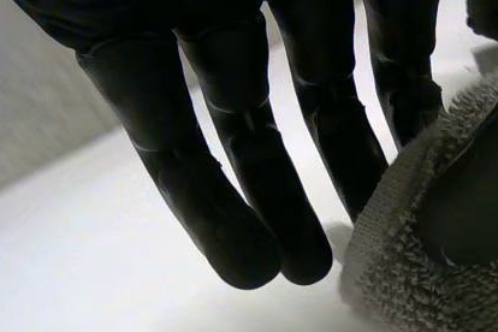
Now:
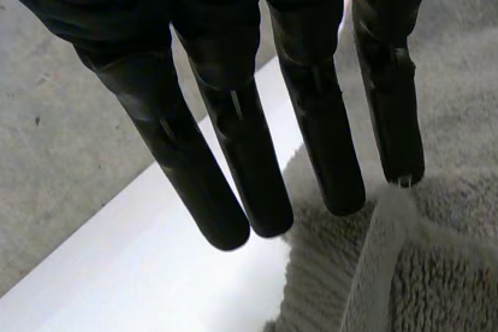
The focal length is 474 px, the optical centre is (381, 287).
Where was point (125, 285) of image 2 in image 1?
out of view
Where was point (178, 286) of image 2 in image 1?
out of view
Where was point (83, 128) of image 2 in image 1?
out of view
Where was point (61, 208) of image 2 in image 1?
out of view
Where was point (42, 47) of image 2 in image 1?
out of view
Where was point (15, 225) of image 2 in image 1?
out of view
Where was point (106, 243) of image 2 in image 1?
out of view
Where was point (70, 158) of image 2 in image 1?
out of view
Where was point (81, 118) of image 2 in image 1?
out of view
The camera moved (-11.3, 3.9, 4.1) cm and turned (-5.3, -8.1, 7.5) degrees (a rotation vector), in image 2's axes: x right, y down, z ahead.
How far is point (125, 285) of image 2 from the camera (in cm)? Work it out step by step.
In image 1: out of view, so can't triangulate
Depth ≈ 34.9 cm
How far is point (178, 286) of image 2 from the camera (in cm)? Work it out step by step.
In image 1: out of view, so can't triangulate
Depth ≈ 30.9 cm
